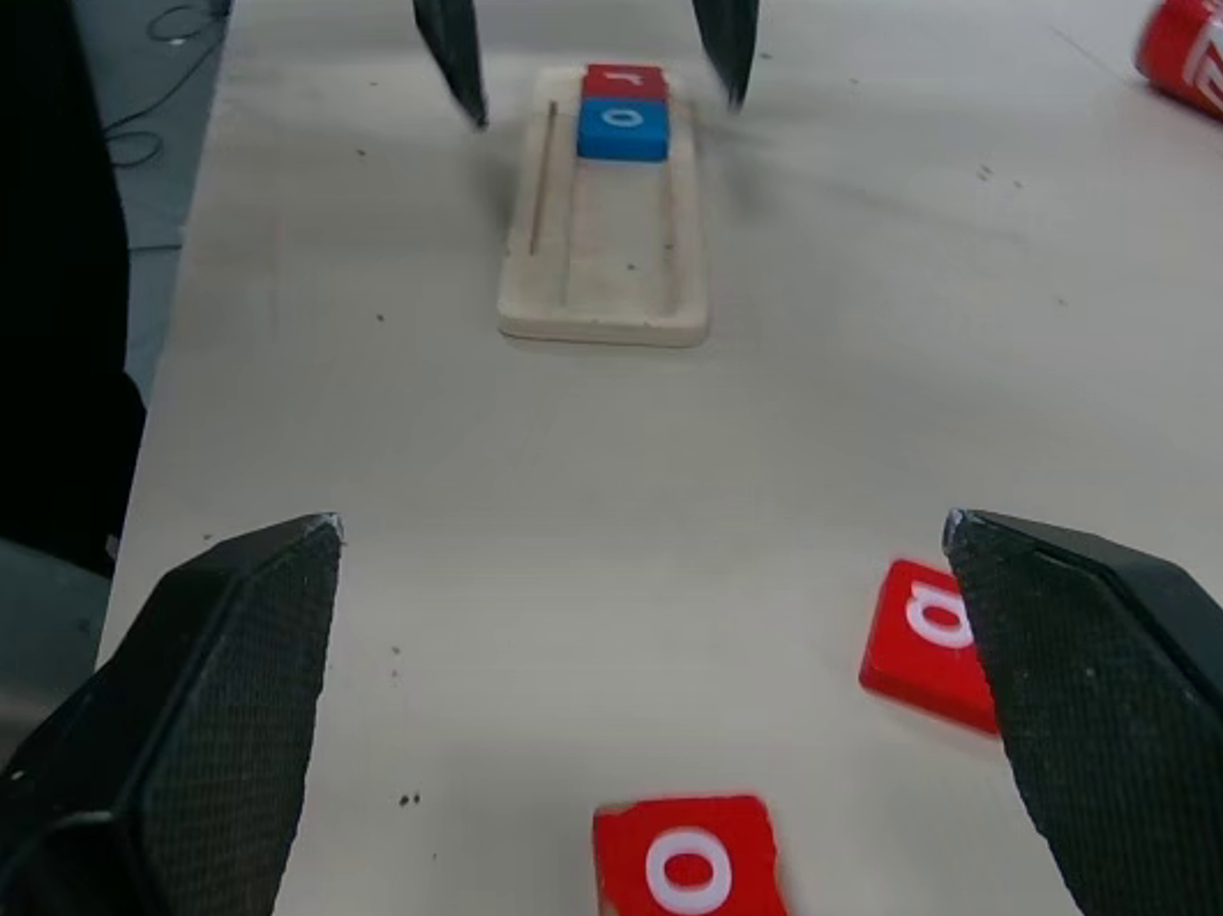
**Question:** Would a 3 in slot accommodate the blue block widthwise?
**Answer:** yes

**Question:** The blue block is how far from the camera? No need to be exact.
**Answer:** 13 in

